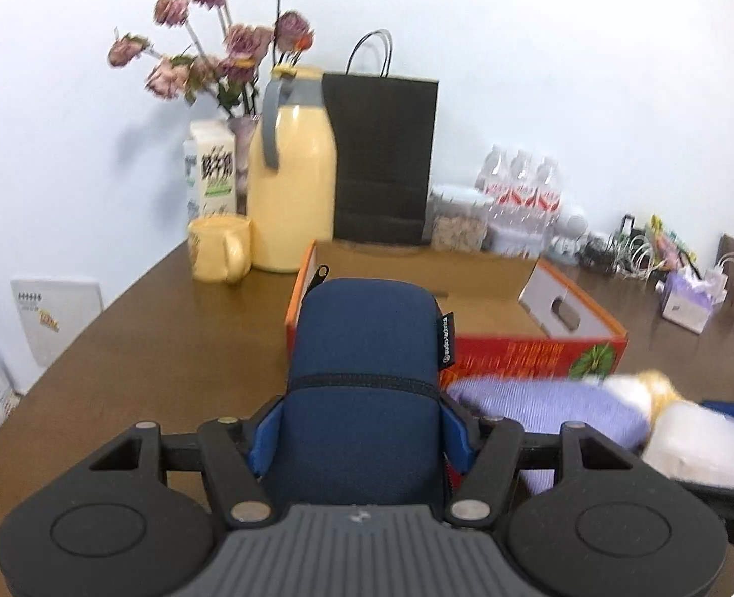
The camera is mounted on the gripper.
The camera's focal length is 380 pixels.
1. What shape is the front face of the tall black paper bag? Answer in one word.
Rectangular
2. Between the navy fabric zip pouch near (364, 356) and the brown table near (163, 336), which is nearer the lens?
the navy fabric zip pouch
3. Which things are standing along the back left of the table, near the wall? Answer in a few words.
Mug, carton, vase of flowers, jug
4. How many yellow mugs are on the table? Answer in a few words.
One mug
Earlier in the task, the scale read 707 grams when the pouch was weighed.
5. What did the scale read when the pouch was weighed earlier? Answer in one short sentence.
The scale read 707 grams.
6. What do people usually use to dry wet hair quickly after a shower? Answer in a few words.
A hair dryer
